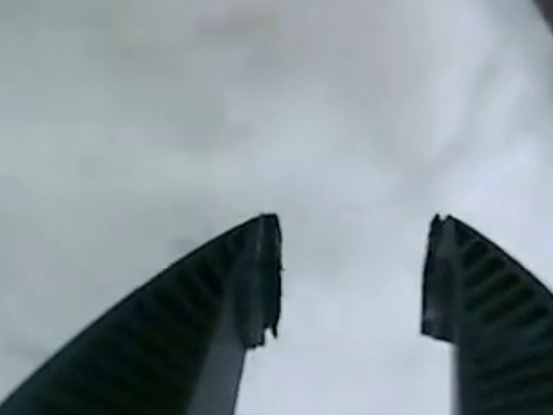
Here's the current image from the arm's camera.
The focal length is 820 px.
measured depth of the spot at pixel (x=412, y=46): 14.1 cm.
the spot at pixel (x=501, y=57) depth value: 14.2 cm.
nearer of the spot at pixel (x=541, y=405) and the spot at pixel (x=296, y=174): The spot at pixel (x=541, y=405).
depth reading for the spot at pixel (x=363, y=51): 14.2 cm.
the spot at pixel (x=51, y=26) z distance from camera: 14.1 cm.
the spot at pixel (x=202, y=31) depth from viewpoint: 14.1 cm.
